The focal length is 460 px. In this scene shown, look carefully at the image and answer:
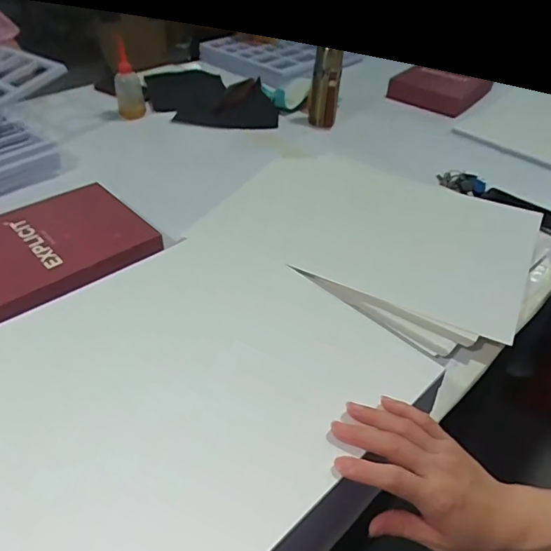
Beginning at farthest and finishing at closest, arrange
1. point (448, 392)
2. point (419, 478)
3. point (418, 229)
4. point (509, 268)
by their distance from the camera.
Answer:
point (509, 268) → point (418, 229) → point (448, 392) → point (419, 478)

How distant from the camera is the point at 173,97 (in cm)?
135.4

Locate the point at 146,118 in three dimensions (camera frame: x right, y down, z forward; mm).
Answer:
(-313, -382, 1121)

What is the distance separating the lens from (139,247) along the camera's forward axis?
672mm

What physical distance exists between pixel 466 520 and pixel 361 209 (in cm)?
65.9

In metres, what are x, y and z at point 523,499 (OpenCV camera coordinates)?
(0.201, 0.181, 0.372)

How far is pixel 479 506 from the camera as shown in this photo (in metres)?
0.35

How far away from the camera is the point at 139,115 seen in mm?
1122

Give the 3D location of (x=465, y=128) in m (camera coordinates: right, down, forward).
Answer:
(0.439, -0.340, 1.066)

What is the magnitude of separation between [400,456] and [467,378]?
0.26 meters

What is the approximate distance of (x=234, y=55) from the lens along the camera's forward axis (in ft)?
4.64

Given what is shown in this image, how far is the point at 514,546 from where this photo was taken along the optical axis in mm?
357

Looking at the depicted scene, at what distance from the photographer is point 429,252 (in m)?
0.95

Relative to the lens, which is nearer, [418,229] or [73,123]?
[418,229]

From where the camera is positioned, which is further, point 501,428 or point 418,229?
point 501,428

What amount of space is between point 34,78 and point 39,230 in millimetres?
441

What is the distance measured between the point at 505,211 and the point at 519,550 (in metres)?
0.61

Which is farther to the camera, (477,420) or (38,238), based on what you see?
(477,420)

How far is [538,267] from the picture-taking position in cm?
76.4

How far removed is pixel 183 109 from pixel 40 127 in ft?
1.38

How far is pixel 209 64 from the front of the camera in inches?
57.01

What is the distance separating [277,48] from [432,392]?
3.878 feet

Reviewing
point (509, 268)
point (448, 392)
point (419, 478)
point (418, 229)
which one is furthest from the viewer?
point (509, 268)
